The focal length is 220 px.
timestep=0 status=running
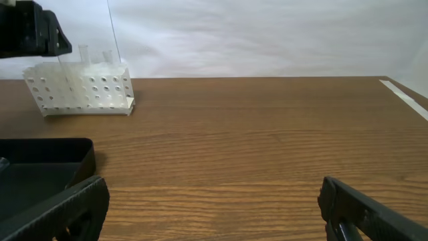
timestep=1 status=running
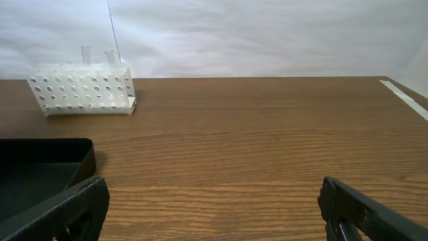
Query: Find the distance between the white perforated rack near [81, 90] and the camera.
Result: 422 mm.
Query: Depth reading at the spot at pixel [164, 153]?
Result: 361 mm.
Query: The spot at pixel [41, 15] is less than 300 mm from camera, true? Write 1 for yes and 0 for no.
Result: 0
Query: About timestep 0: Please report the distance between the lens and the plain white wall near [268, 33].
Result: 567 mm.
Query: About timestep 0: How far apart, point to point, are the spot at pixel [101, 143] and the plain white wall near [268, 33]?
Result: 471 mm.
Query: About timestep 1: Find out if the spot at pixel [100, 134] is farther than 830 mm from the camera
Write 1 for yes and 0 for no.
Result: 0
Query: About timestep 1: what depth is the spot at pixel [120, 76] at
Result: 410 mm.
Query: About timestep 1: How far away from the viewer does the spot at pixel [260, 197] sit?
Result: 296 mm.
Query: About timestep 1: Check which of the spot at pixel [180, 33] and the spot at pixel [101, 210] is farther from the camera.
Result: The spot at pixel [180, 33].
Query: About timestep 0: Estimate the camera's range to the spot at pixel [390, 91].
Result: 577 mm.
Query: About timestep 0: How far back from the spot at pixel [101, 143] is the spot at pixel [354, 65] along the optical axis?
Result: 261 mm.
